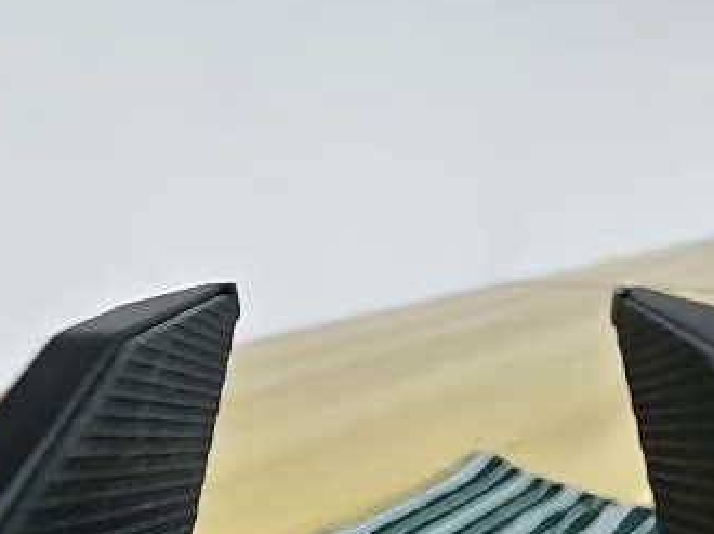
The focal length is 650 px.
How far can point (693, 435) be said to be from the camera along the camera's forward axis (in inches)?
2.80

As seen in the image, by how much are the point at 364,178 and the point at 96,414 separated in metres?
0.779

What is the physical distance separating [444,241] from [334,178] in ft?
0.613

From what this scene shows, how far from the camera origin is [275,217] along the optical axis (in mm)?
779

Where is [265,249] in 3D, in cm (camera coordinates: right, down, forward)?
(-10.7, -2.1, 77.6)

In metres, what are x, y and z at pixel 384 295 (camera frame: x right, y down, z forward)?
(0.037, 0.037, 0.862)

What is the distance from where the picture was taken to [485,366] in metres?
0.642

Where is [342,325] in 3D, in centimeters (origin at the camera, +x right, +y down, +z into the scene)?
(-1.7, 7.4, 84.1)

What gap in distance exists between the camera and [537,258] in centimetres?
97.3

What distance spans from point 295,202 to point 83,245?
236 mm

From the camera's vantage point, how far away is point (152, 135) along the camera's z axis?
2.285 ft

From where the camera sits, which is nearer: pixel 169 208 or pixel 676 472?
pixel 676 472

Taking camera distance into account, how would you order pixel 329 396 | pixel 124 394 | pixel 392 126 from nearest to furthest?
1. pixel 124 394
2. pixel 329 396
3. pixel 392 126

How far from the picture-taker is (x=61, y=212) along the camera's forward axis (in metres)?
0.663

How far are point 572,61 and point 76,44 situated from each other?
696mm

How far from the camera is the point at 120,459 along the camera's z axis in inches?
2.74

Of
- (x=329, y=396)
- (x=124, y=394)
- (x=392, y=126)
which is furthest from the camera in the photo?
(x=392, y=126)

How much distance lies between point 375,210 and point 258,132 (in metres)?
0.182

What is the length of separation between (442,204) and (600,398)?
16.75 inches

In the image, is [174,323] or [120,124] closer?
[174,323]

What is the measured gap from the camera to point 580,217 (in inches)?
39.67

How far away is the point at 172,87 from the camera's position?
70.3 cm

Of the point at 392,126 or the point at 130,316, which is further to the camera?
the point at 392,126
